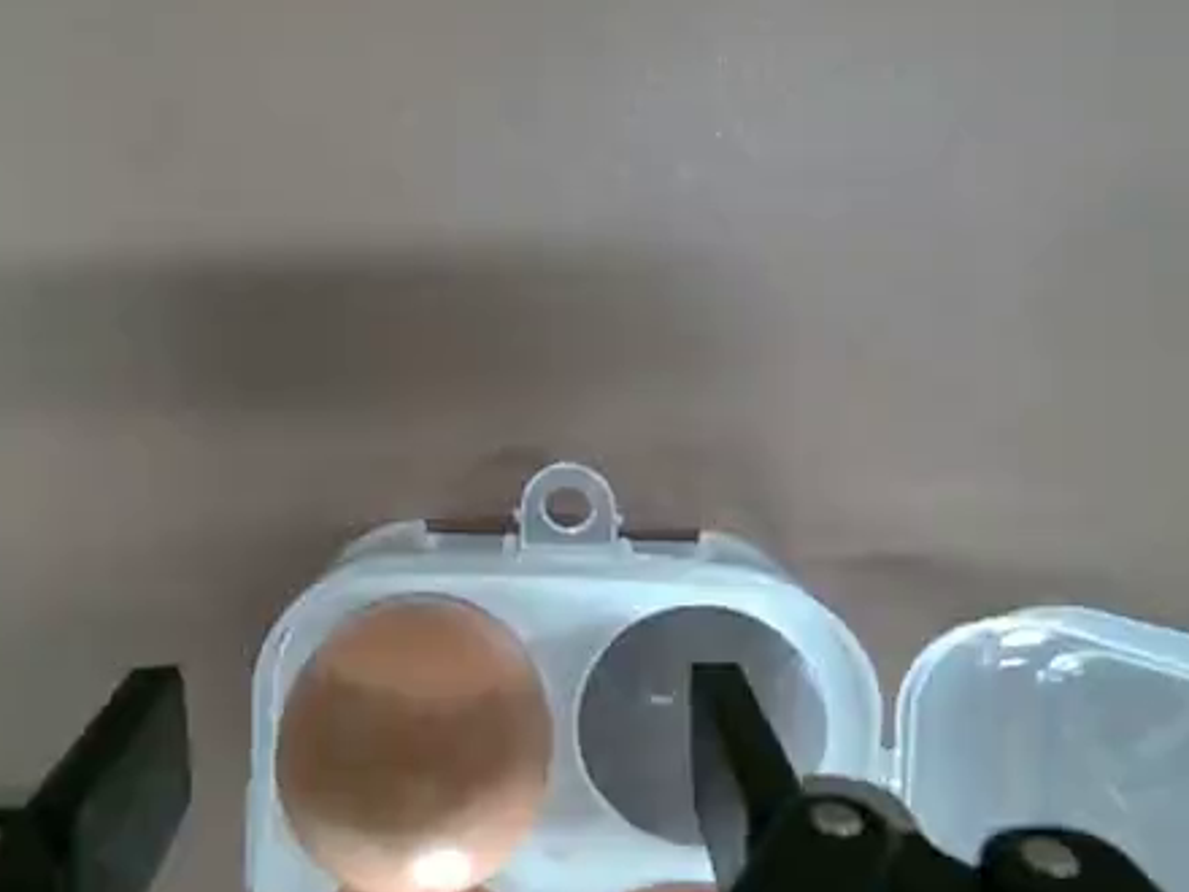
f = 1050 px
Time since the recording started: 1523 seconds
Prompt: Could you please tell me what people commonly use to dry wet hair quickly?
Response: A hair dryer

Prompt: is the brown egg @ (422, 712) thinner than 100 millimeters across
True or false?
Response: True

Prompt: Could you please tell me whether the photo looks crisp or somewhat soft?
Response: The photo looks somewhat soft and lacks fine detail.

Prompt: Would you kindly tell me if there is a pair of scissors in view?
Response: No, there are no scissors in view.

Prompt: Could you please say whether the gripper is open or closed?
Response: The gripper is open, with its two fingers spread apart.

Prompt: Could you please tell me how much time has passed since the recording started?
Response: It has been 1523 seconds since the recording started.

